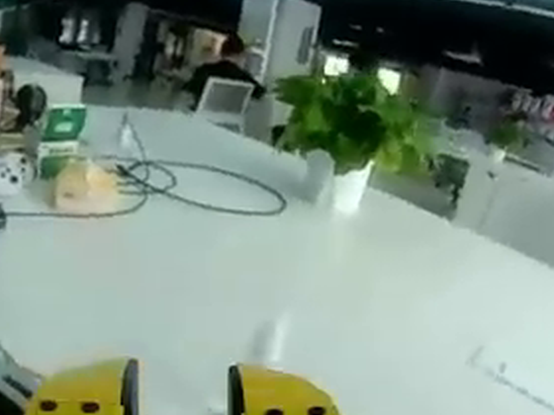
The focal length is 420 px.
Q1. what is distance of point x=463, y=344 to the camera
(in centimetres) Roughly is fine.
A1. 53 cm.

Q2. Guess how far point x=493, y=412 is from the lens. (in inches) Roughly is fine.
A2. 16 in.

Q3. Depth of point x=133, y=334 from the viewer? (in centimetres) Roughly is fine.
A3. 40 cm.

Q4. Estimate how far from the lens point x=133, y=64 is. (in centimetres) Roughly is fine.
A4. 521 cm.

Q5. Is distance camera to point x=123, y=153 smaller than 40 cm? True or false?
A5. False.

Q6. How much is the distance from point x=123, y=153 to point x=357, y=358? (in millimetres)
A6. 820 mm.

